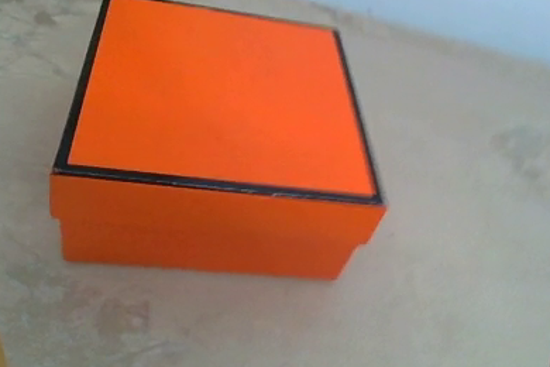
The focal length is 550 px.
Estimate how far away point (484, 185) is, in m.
0.40
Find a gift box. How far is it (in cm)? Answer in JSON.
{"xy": [219, 134], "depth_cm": 26.2}
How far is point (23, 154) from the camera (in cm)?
32.0
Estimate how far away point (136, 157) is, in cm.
24.2
